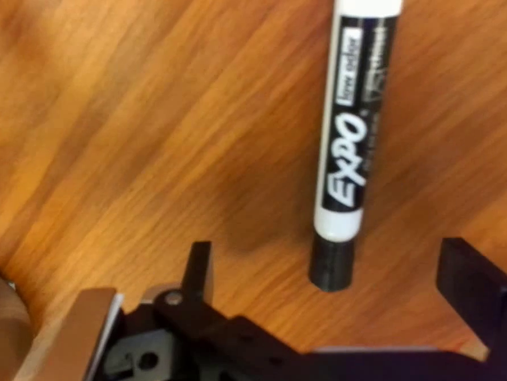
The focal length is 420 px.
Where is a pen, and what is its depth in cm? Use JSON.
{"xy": [365, 17], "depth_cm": 11.5}
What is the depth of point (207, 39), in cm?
13.7
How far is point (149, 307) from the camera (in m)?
0.119
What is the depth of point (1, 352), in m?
0.184
